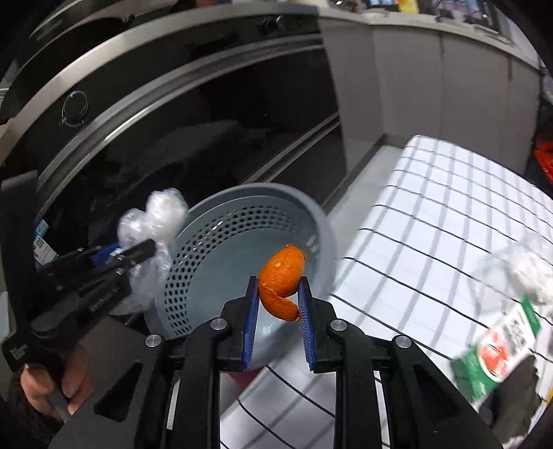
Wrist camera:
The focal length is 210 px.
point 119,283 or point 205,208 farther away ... Point 205,208
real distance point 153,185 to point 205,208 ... 114 millimetres
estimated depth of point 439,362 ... 124 millimetres
